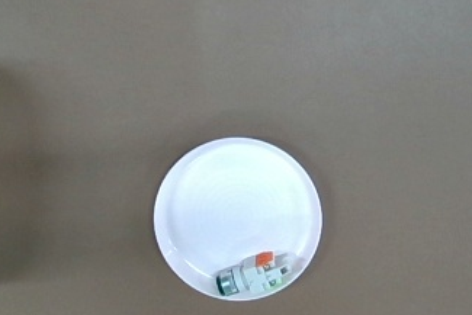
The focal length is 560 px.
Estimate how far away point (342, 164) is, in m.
0.621
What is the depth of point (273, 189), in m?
0.622
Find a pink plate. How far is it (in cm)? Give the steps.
Location: (237, 203)
Endpoints: (179, 160), (297, 278)
Size in pixels = sqrt((297 - 179)^2 + (278 - 160)^2) = 167 px
Actual size ≈ 18.3 cm
Distance from the camera = focal length * actual size / size in pixels = 560 * 18.3 / 167 = 61.4 cm
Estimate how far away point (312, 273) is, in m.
0.638
